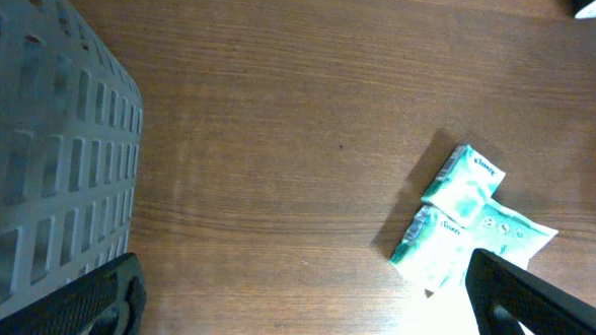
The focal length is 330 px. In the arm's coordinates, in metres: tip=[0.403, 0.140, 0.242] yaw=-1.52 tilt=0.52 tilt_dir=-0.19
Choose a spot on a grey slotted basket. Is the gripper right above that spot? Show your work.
Grey slotted basket: at (61, 99)
Going straight down, the gripper lands at: (273, 196)
Gap right in the picture ≈ -0.104 m
Gap up in the picture ≈ 0.059 m
Picture right, in the arm's axes = (cos(yaw), sin(yaw)) = (cos(-1.52), sin(-1.52)) = (0.051, -0.999)
Picture up, in the arm's axes = (-sin(yaw), cos(yaw)) = (0.999, 0.051)
Move = gap right × picture right + gap up × picture up = -0.104 × (0.051, -0.999) + 0.059 × (0.999, 0.051) = (0.054, 0.107) m
New position = tip + move = (0.403, 0.140) + (0.054, 0.107) = (0.457, 0.247) m
Length of the move = √(0.054² + 0.107²) = 0.120 m
Lined up (within 0.02 m)? 0.120 ≥ 0.02, so no
